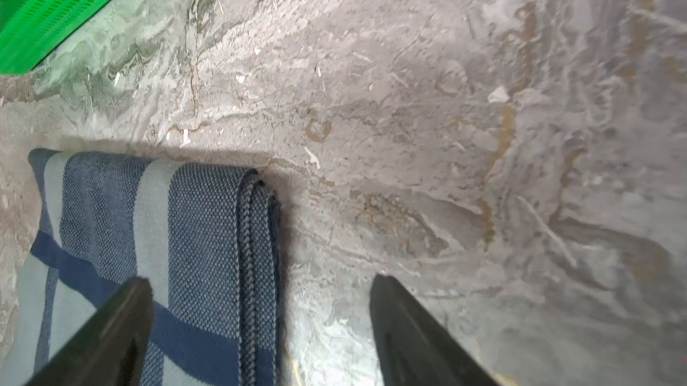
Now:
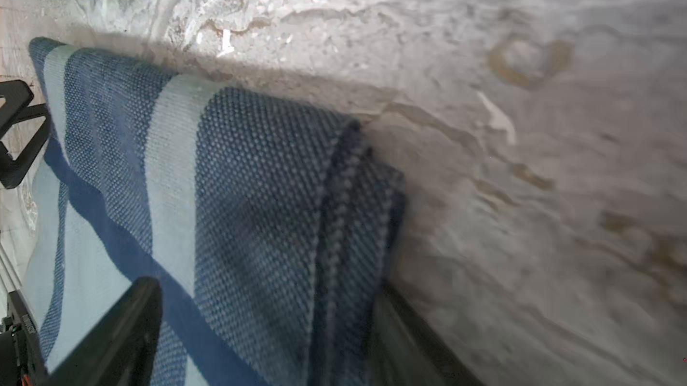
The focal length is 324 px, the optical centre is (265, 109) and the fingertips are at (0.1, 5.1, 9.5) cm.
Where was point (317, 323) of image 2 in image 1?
[242, 278]
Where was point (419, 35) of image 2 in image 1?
[279, 123]
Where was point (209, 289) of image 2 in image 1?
[179, 293]
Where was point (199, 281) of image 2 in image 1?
[171, 291]
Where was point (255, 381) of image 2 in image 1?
[210, 340]
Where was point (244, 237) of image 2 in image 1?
[199, 246]
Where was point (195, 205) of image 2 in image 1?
[168, 238]
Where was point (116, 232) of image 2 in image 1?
[106, 288]
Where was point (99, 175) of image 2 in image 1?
[90, 246]
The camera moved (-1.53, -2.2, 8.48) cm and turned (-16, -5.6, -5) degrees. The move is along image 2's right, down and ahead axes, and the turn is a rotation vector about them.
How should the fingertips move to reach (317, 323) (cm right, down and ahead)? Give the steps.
Same point in image 1: (242, 278)
Lens distortion: small
Corrected for the turn = (242, 278) rotated by (16, 5.6, 5) degrees = (265, 174)
Parallax in y = 174 - 323 = -149 px
Pixels from centre = 174 - 109 = 65 px
Depth = (focal length * move down - pixels from centre * move ahead) / parallax = (324 * (-2.2) - 65 * 8.48) / (-149) = (-712.8 - 551.2) / (-149) = -1264 / (-149) = 8.5 cm
Right of the camera ≈ 1.4 cm
Down from the camera ≈ 5.2 cm
From the fingertips = (right, down, depth) - fingertips = (1.4, 5.2, 8.5) - (0.1, 5.1, 9.5) = (1.3, 0.1, -1.0) cm
Is that point where the fingertips would close? yes
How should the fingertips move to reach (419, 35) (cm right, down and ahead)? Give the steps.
Same point in image 1: (279, 123)
Lens distortion: small
Corrected for the turn = (279, 123) rotated by (16, 5.6, 5) degrees = (315, 33)
Parallax in x = 315 - 419 = -104 px
Pixels from centre = 315 - 265 = 50 px
Depth = (focal length * move right - pixels from centre * move ahead) / parallax = (324 * (-1.53) - 50 * 8.48) / (-104) = (-495.72 - 424) / (-104) = -919.72 / (-104) = 8.8 cm
Right of the camera = (x - centre x) * depth / focal length = (419 - 265) * 8.8 / 324 = 4.2 cm
Down from the camera = (y - centre y) * depth / focal length = (35 - 109) * 8.8 / 324 = -2.0 cm
From the fingertips = (right, down, depth) - fingertips = (4.2, -2.0, 8.8) - (0.1, 5.1, 9.5) = (4.1, -7.1, -0.7) cm
Is that point where the fingertips would close? no
